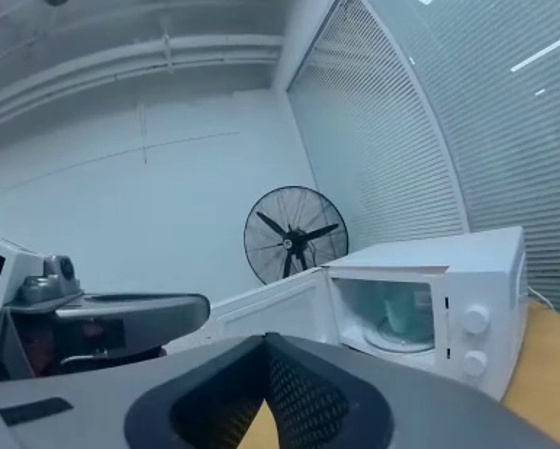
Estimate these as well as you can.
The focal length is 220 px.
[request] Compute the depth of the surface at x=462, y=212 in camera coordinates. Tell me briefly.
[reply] I'd estimate 0.75 m.
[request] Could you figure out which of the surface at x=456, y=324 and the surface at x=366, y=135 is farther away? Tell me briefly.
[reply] The surface at x=366, y=135 is further.
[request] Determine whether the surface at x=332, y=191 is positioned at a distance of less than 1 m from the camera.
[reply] No
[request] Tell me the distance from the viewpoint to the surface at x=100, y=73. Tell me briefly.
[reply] Looks like 1.23 m.
